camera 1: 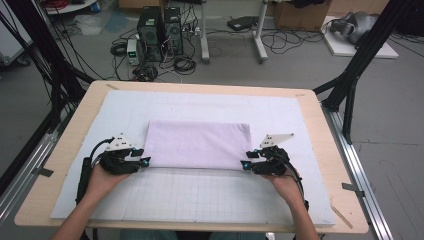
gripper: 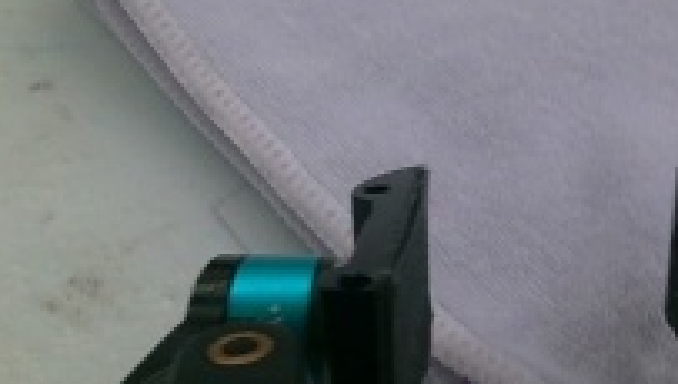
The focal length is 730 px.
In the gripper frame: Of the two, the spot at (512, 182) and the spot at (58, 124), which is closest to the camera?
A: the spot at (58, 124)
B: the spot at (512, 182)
B: the spot at (512, 182)
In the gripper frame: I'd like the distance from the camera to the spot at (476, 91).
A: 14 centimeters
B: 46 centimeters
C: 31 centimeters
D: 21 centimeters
A: 14 centimeters
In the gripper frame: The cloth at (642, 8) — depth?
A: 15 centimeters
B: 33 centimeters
A: 15 centimeters
